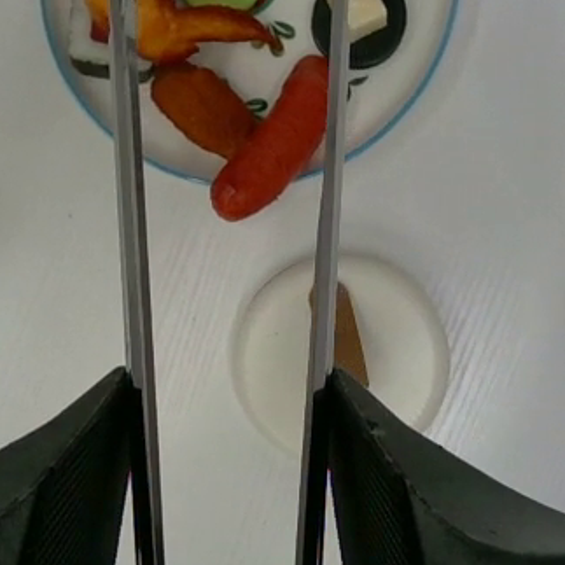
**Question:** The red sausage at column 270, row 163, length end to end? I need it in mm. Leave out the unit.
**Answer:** 83

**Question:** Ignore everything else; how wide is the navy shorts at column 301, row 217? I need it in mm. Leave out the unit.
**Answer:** not visible

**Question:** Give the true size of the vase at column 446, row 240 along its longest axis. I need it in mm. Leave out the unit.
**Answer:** not in this picture

